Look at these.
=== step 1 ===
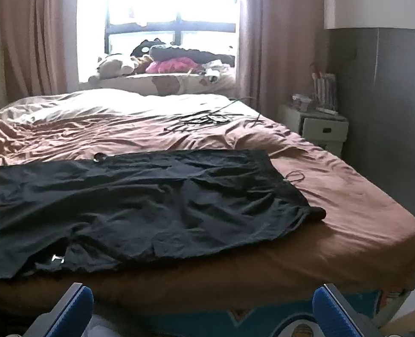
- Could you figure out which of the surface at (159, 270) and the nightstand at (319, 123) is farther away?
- the nightstand at (319, 123)
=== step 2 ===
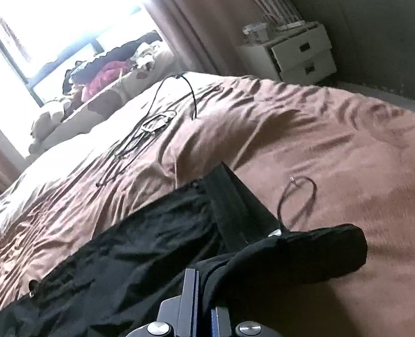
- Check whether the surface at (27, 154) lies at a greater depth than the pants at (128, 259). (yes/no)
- yes
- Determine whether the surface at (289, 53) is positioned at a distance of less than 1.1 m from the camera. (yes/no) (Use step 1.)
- no
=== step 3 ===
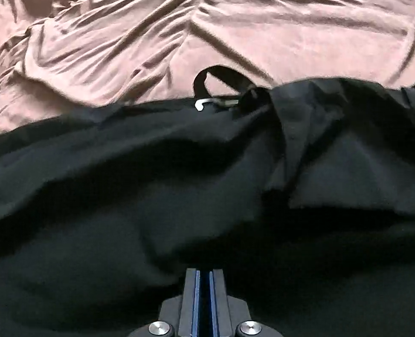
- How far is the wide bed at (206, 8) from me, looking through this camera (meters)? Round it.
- 0.3 m
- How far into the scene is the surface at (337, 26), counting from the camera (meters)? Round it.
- 0.2 m
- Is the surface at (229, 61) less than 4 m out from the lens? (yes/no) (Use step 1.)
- yes
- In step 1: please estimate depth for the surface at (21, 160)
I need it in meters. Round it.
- 0.8 m
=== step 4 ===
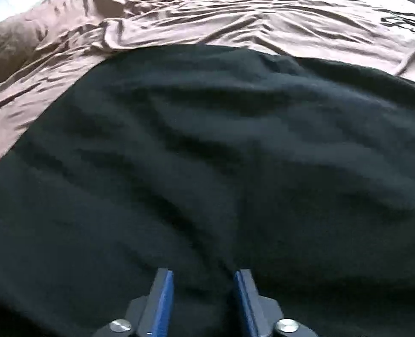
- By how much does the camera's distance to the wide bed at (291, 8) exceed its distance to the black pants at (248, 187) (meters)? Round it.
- 0.3 m
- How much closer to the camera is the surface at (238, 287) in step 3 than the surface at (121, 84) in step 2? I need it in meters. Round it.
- 1.6 m
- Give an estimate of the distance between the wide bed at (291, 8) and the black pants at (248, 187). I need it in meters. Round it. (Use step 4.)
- 0.5 m
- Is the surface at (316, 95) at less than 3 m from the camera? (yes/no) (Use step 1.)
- yes
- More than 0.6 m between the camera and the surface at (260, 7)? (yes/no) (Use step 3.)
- no
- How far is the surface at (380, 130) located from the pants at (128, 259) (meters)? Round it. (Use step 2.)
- 0.4 m
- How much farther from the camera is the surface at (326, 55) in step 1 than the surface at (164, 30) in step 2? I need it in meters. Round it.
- 0.5 m
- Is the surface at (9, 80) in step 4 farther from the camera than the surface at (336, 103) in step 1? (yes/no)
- no
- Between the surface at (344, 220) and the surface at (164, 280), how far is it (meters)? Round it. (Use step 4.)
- 0.1 m
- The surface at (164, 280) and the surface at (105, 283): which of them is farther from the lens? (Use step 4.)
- the surface at (105, 283)
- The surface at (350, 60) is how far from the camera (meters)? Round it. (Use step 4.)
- 0.3 m
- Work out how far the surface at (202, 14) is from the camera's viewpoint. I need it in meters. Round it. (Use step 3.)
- 0.3 m
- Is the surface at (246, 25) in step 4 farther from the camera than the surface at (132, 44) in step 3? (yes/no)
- yes
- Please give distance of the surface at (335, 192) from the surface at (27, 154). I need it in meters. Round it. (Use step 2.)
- 1.8 m
